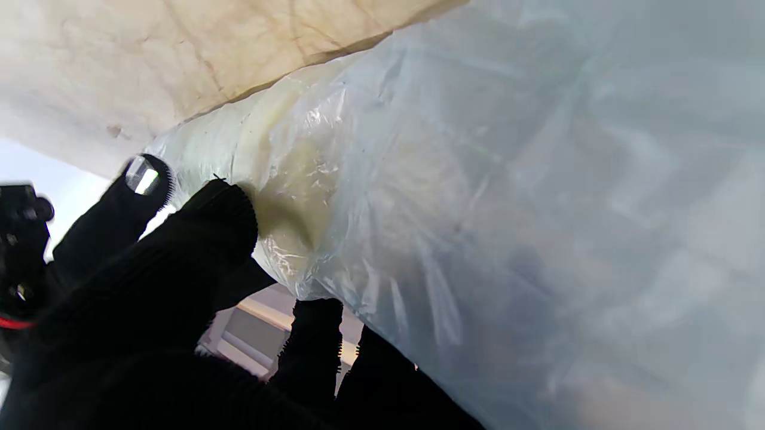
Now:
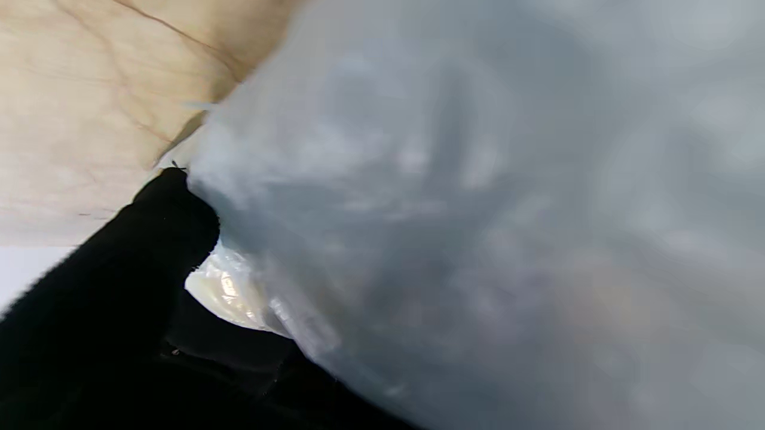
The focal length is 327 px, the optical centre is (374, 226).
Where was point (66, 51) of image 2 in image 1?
out of view
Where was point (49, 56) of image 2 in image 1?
out of view
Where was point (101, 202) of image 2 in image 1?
[63, 83]
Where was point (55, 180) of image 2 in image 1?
[20, 23]
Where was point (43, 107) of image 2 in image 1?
out of view
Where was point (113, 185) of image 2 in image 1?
[85, 61]
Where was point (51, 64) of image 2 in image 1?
out of view
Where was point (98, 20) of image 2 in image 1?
out of view
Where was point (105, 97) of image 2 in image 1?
out of view
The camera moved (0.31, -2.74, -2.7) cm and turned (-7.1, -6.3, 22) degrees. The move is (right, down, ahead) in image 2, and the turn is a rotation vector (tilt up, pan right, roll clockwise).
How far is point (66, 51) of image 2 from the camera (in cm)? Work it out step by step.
Same point in image 1: out of view, so can't triangulate
Depth by eye: about 9.7 cm
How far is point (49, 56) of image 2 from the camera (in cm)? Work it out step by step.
Same point in image 1: out of view, so can't triangulate
Depth by eye: about 9.8 cm
